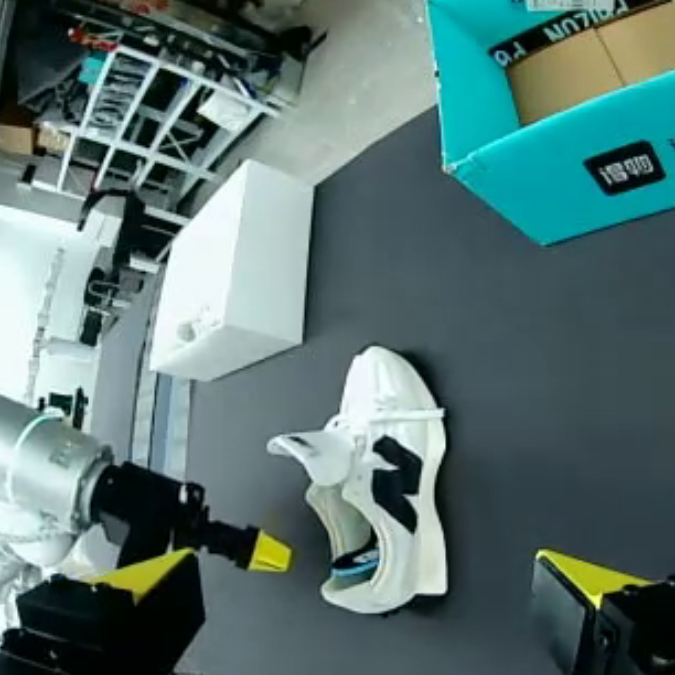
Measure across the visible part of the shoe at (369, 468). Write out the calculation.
Actual size ≈ 23.1 cm
Endpoints: (343, 394), (415, 596)
Size in pixels = √((415 - 343)² + (596 - 394)²) = 214 px
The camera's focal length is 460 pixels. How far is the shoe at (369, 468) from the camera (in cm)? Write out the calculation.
Depth = focal length × actual size / size in pixels = 460 × 23.1 / 214 = 49.7 cm
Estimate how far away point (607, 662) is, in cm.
6.5
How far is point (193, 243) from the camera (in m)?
0.901
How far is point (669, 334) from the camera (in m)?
0.323
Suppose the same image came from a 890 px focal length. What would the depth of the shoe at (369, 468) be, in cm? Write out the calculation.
Depth = focal length × actual size / size in pixels = 890 × 23.1 / 214 = 96.1 cm
